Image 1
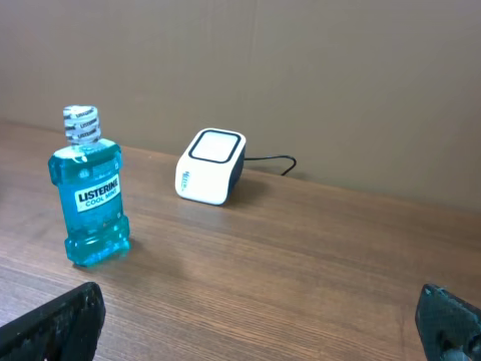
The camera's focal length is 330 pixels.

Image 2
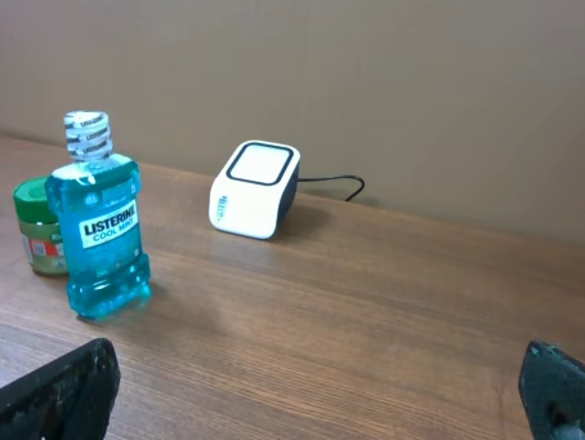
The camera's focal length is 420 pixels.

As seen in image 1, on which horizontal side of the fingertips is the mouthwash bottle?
Left.

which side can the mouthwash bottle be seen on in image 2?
Left.

